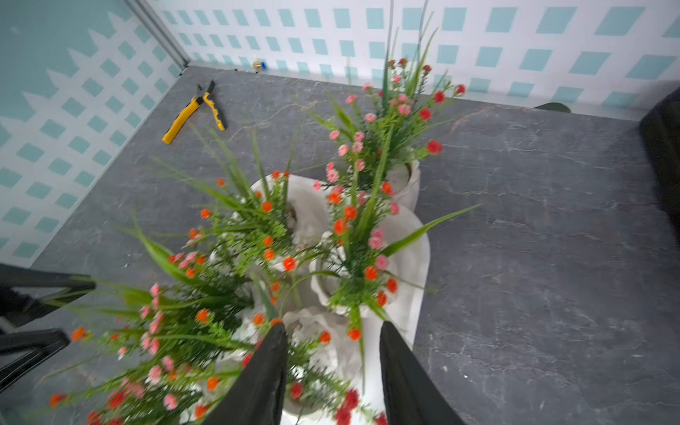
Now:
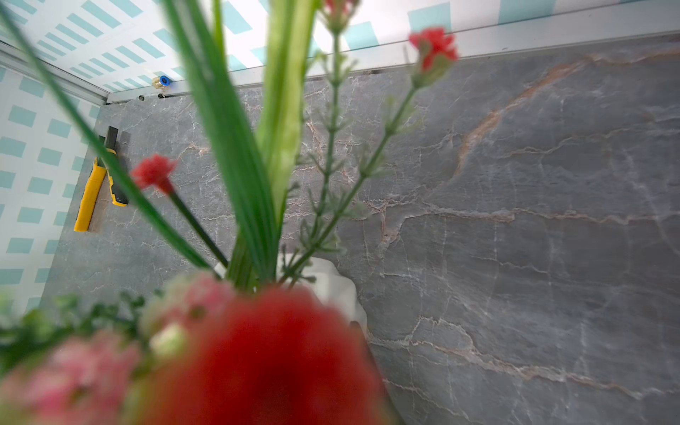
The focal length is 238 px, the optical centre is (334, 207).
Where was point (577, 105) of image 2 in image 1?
[490, 118]
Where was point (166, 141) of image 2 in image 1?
[269, 99]
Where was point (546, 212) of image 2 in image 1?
[479, 147]
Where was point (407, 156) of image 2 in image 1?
[430, 125]
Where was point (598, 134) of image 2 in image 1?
[495, 127]
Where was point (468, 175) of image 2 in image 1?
[454, 134]
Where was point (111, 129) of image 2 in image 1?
[212, 81]
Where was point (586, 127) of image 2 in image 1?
[492, 124]
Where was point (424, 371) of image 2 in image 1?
[431, 197]
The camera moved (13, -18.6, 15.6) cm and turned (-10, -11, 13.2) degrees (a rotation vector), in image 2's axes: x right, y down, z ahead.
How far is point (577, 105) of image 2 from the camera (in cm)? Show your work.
Same point in image 1: (490, 118)
Lens distortion: small, but non-square pixels can throw off triangulation
Estimated depth ≈ 11.6 cm
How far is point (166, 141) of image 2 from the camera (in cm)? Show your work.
Same point in image 1: (269, 99)
Lens distortion: small, but non-square pixels can throw off triangulation
Estimated depth ≈ 32.2 cm
